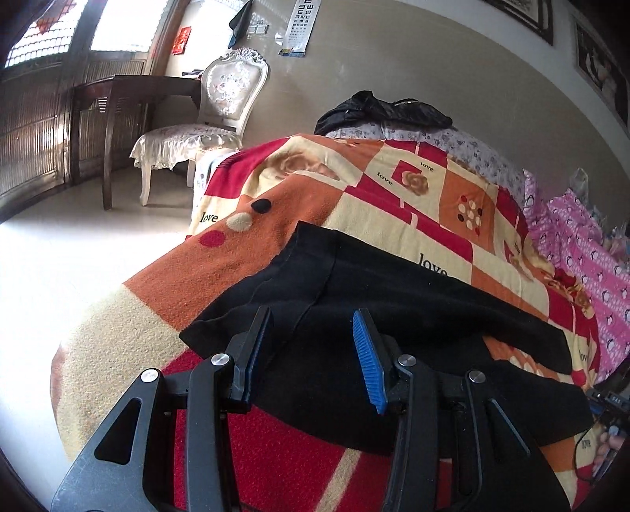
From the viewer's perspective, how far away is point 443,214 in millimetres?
669

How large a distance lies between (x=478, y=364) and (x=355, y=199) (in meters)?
0.311

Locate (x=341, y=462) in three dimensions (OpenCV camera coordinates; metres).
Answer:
(0.019, 0.132, 0.113)

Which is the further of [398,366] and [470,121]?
[470,121]

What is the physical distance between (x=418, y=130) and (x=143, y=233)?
1.413 meters

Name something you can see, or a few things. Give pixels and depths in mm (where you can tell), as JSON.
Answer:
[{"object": "black jacket", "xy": [378, 111], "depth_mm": 888}, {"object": "white chair", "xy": [212, 129]}, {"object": "pink patterned quilt", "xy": [582, 251]}]

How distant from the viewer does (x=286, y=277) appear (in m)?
0.225

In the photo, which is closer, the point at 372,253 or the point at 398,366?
the point at 398,366

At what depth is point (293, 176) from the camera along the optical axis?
414mm

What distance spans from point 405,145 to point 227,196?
2.429 ft

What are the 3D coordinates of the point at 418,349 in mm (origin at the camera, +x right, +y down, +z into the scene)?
(102, 88, 205)

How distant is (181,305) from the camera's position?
0.588 ft

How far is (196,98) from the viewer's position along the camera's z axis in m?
1.200

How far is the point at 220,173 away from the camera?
20.93 inches

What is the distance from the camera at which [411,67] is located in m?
0.969

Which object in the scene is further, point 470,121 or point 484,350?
point 470,121

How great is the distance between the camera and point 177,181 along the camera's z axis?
1540 mm

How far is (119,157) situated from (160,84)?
3.298 feet
